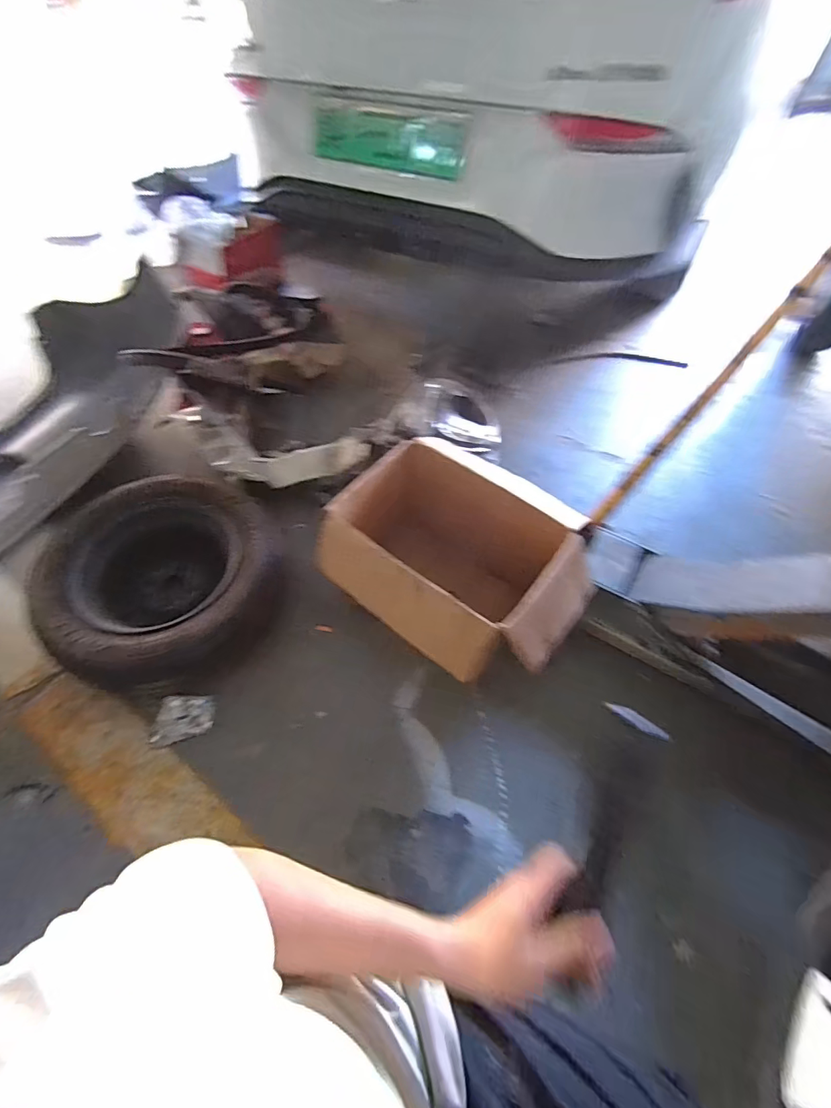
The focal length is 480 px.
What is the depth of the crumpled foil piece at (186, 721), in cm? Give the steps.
Opposite edges: (152, 723), (213, 723)
Physical span ≈ 12.5 cm
Span in pixels = 213 − 152 = 61 px
Distance = focal length × physical span ÷ span in pixels = 480 × 12.5 ÷ 61 = 98.4 cm
